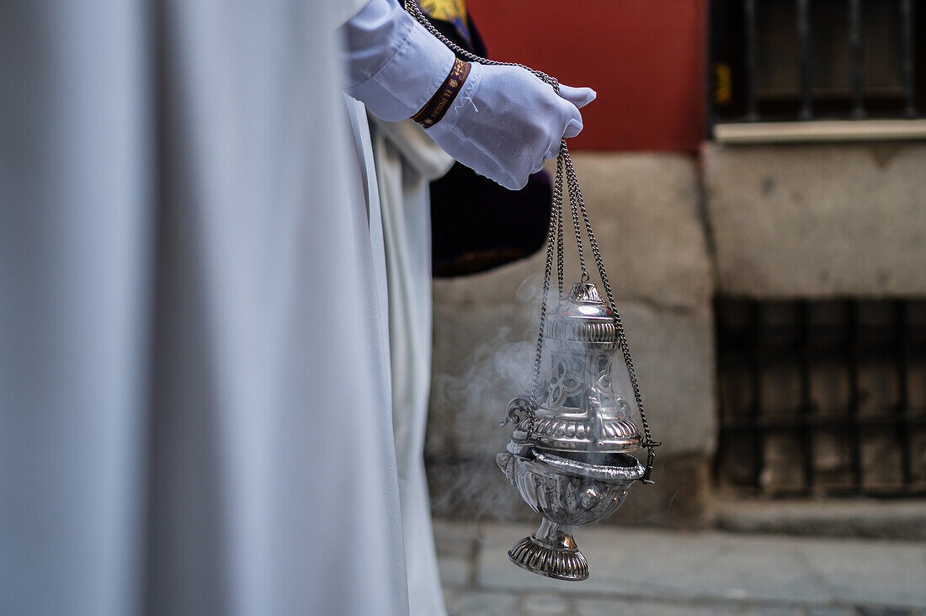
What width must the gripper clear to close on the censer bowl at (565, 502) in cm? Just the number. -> 10.4
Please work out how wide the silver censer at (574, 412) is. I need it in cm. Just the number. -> 11.0
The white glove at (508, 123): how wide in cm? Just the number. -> 9.8
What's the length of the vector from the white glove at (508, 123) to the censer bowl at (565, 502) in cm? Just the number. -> 30.2
